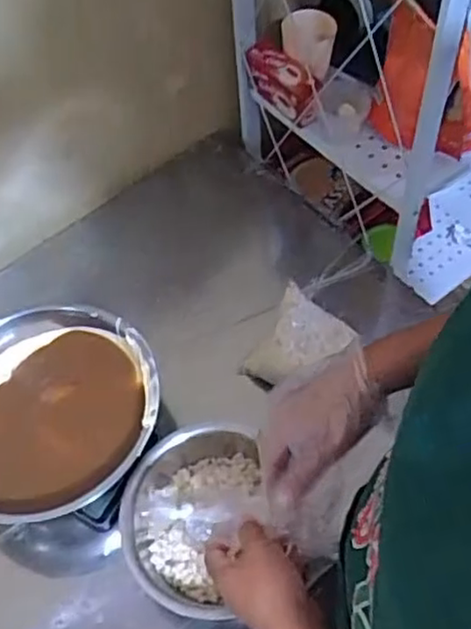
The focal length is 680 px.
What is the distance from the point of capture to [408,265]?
4.074 feet

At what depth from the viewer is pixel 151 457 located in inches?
28.92

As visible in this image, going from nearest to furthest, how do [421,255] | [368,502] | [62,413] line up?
1. [368,502]
2. [62,413]
3. [421,255]

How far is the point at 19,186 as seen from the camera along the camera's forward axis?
0.937m

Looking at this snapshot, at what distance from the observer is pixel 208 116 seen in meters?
1.130

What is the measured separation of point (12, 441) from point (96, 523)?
0.134 metres

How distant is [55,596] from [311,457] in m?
0.403

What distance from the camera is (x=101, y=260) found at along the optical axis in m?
1.024

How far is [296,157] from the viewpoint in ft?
3.783

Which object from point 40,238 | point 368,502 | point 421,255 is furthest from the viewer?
point 421,255

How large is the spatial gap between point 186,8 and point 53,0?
23.9cm

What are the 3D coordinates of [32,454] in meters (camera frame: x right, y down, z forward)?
(-0.228, 0.157, 0.770)

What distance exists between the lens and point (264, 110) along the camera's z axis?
1.001m

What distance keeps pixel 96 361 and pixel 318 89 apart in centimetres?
47.7

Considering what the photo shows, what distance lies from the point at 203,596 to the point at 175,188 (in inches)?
23.87

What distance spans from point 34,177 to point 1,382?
0.311 m

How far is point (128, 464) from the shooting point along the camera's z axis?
2.347 ft

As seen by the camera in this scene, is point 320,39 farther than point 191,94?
No

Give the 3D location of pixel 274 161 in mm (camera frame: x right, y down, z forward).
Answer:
(66, -261, 1150)

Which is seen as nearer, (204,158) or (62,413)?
(62,413)

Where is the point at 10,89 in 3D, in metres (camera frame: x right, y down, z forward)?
(-0.282, -0.283, 0.838)

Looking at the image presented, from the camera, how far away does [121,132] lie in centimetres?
104.3

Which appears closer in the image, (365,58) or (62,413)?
(62,413)
